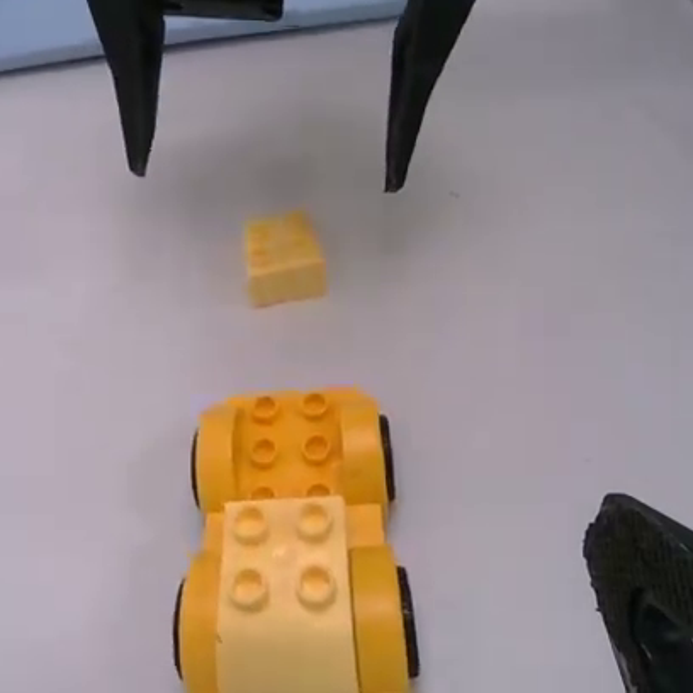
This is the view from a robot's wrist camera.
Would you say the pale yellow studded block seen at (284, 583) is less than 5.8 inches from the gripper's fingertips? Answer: yes
